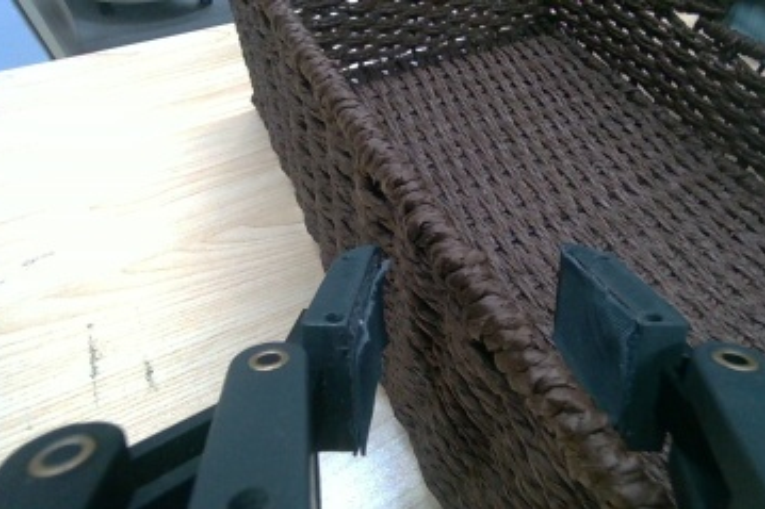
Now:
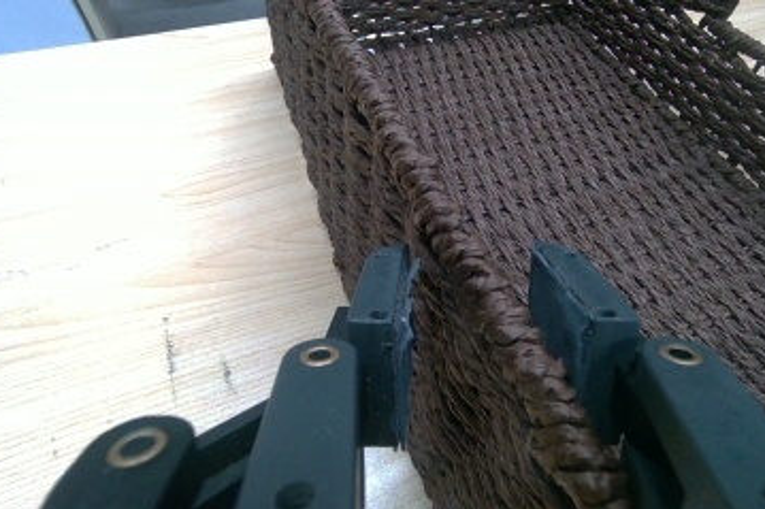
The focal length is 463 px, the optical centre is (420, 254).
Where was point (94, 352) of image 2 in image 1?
[17, 363]
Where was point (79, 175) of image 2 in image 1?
[8, 194]
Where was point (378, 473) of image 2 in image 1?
hidden
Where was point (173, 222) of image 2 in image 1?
[101, 232]
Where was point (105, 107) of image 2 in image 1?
[36, 127]
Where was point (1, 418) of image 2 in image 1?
out of view
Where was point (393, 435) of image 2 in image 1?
on the gripper
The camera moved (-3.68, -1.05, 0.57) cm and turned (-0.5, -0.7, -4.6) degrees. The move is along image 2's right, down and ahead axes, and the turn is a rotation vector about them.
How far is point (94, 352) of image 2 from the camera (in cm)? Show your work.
Match in image 1: (17, 363)
Lens distortion: small
Corrected for the turn = (17, 363) rotated by (0.5, 0.7, 4.6) degrees = (20, 326)
Disparity in x = 20 − 94 = -74 px
Pixels from centre = 20 − 420 = -400 px
Depth = (focal length × move right − pixels from centre × move ahead) / disparity = (463 × (-3.68) − (-400) × 0.57) / (-74) = (-1703.84 − (-228)) / (-74) = -1475.84 / (-74) = 19.9 cm
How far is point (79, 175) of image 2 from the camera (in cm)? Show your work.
Match in image 1: (8, 194)
Lens distortion: small
Corrected for the turn = (8, 194) rotated by (0.5, 0.7, 4.6) degrees = (24, 158)
Disparity in x = 24 − 79 = -55 px
Pixels from centre = 24 − 420 = -396 px
Depth = (focal length × move right − pixels from centre × move ahead) / disparity = (463 × (-3.68) − (-396) × 0.57) / (-55) = (-1703.84 − (-225.72)) / (-55) = -1478.12 / (-55) = 26.9 cm
